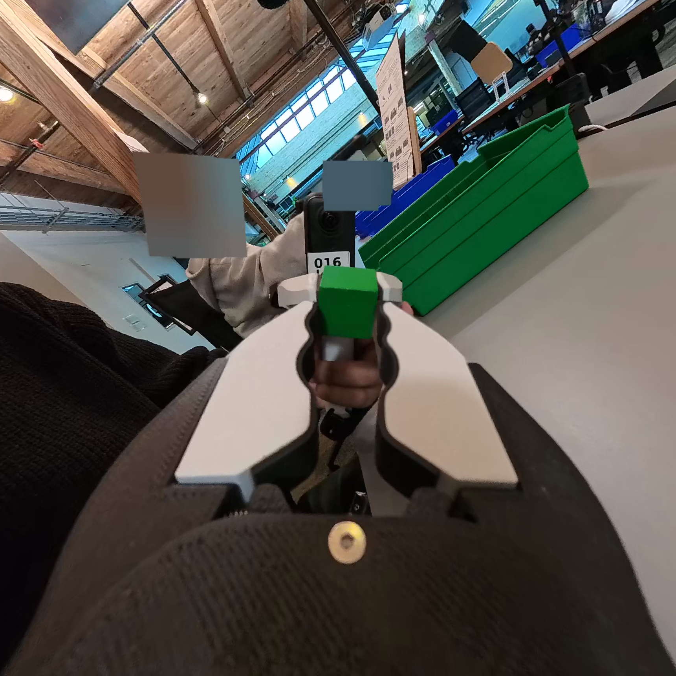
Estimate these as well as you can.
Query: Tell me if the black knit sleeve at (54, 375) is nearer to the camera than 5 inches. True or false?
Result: false
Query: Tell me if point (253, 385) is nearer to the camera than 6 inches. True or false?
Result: true
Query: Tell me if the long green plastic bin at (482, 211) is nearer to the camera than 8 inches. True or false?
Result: false
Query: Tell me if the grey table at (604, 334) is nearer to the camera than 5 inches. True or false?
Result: false
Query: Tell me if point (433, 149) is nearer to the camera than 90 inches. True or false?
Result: false
